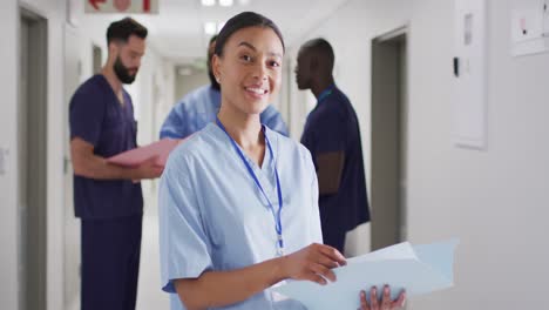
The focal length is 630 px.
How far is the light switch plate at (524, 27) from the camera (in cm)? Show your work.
Opposite edges: (526, 9), (526, 40)
Real span ≈ 10.6 cm
Span in pixels = 40 - 9 = 31 px
Depth = focal length * real span / span in pixels = 630 * 10.6 / 31 = 215.4 cm
